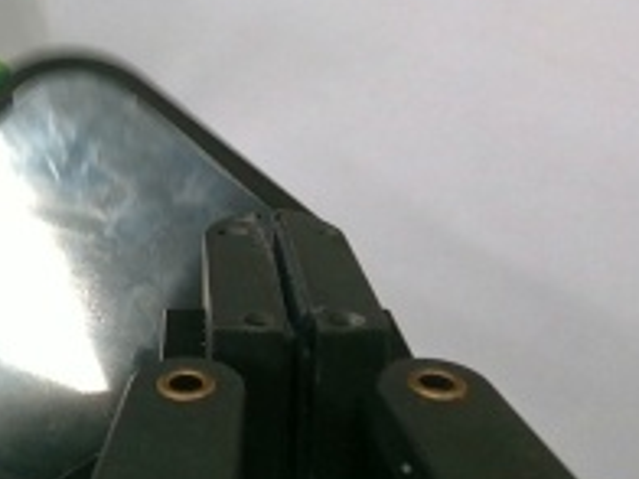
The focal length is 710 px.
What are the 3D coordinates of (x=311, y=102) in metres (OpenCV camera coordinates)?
(-0.004, -0.058, 0.302)

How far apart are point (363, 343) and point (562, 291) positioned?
15.4 centimetres

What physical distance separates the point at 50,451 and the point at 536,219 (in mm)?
168

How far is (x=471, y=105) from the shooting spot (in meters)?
0.279

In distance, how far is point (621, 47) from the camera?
11.06 inches

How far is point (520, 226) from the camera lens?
24.0cm

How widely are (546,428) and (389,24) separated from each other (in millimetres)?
194

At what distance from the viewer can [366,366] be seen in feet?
0.272

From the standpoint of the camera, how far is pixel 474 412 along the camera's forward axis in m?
0.072

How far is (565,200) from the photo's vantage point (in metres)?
0.243

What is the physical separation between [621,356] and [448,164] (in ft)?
0.292

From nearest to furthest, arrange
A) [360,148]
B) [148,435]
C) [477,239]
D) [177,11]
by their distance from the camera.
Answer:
[148,435], [477,239], [360,148], [177,11]

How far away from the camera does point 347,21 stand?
332 millimetres

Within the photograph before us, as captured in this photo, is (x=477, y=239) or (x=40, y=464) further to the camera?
(x=477, y=239)

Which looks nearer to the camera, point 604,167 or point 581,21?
point 604,167

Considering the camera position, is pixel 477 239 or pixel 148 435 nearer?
pixel 148 435

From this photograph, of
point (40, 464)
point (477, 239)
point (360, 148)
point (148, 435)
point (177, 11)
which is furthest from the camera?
point (177, 11)

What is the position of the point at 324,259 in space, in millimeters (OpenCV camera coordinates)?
(0, 3, 103)

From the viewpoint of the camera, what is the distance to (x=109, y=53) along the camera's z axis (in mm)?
364

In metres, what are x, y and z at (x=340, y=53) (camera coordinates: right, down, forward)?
(0.008, -0.082, 0.318)

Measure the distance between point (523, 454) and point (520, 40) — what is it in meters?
0.258

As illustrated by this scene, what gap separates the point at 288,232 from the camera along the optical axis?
119 millimetres
